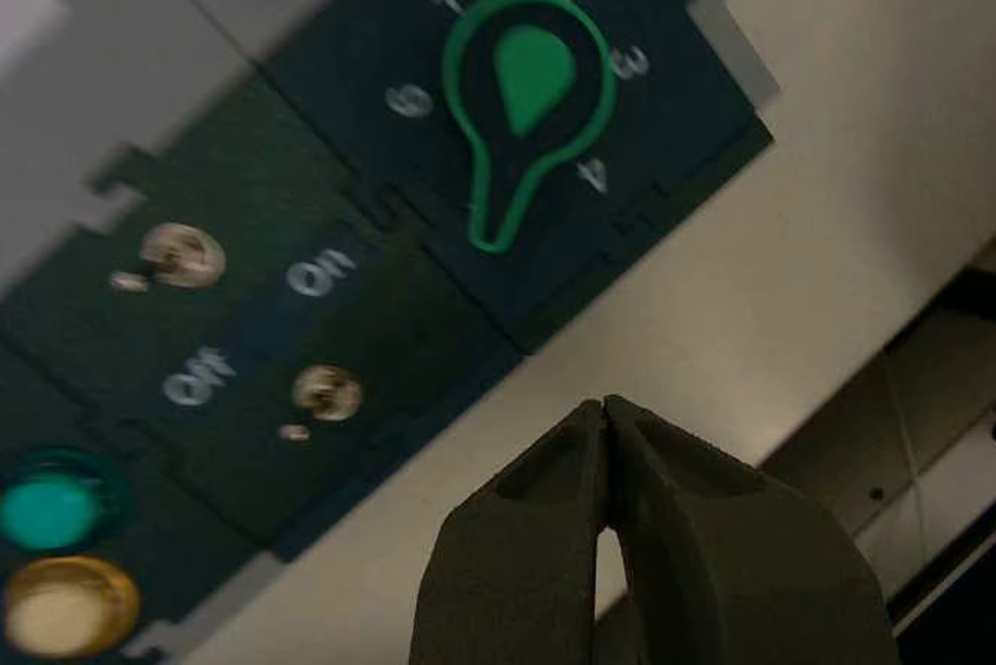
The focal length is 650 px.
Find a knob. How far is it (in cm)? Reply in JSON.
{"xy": [528, 76], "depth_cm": 15.7}
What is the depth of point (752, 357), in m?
0.30
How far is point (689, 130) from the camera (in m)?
0.19
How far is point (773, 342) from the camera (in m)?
0.30
